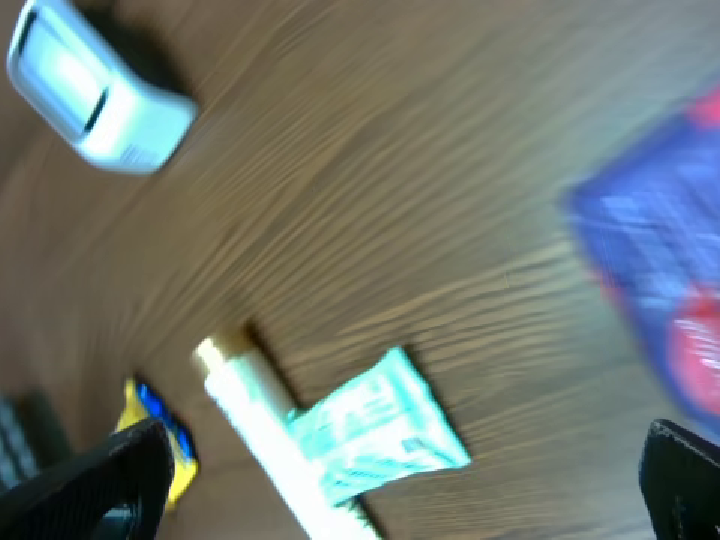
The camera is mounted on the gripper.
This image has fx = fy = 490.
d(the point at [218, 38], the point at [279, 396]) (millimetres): 294
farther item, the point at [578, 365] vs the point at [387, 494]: point at [387, 494]
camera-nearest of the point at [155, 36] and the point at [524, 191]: point at [524, 191]
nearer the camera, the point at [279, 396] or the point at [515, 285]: point at [515, 285]
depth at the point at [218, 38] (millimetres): 401
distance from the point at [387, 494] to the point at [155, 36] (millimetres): 438
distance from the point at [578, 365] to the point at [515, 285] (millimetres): 57
